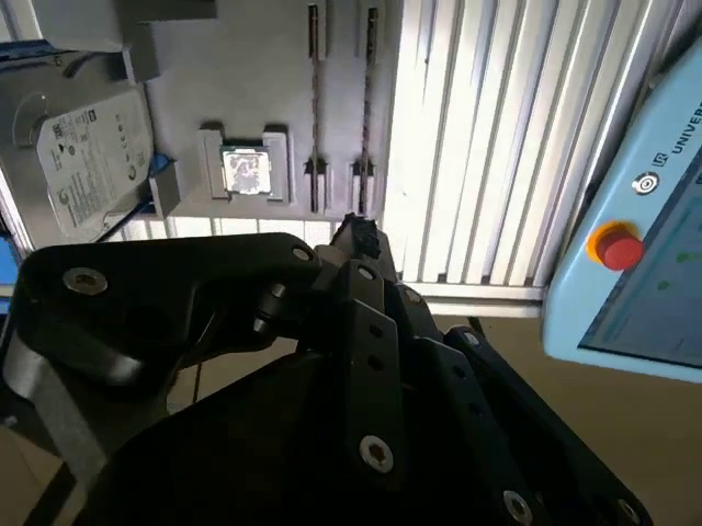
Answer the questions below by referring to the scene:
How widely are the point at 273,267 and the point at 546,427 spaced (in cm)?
6.8

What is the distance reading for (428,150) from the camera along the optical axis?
0.331 metres

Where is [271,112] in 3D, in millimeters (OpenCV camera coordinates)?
(-56, -107, 309)

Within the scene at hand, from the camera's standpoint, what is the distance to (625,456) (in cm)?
150.4

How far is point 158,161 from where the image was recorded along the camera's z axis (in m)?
0.321

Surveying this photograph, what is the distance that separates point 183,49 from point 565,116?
0.273 m

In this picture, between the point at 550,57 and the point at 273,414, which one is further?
the point at 550,57

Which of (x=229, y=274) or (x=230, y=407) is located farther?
(x=229, y=274)

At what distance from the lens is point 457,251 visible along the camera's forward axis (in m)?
0.375

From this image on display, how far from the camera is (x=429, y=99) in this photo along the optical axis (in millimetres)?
311

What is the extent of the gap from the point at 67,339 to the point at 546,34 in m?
0.327

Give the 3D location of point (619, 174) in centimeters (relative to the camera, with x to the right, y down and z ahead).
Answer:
(19.2, -6.2, 30.7)

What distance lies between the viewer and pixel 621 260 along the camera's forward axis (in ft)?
1.045

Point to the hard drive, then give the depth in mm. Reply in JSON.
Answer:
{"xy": [89, 153], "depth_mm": 242}

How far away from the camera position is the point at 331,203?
0.342 metres

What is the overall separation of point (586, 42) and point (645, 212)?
0.130 m

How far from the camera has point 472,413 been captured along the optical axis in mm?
80

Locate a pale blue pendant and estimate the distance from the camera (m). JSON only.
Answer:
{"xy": [647, 275], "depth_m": 0.351}

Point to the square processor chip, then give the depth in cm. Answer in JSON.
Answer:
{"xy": [244, 171], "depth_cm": 32.1}

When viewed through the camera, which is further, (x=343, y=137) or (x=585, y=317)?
(x=585, y=317)
